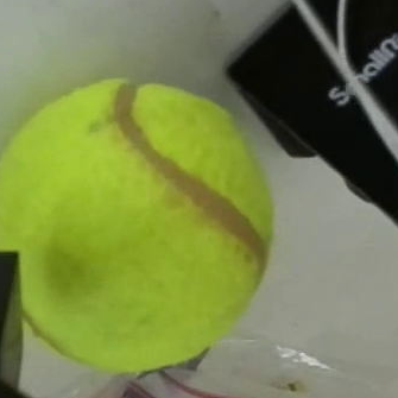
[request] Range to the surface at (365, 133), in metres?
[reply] Approx. 0.197 m.
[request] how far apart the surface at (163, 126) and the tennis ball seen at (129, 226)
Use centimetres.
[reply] Approx. 2.1 cm.
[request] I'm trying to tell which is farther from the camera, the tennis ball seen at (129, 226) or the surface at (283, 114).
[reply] The surface at (283, 114).
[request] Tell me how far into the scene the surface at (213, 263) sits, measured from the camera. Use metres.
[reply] Approx. 0.171 m.
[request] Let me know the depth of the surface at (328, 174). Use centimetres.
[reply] Approx. 27.8 cm.
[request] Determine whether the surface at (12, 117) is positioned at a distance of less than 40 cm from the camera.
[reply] Yes.
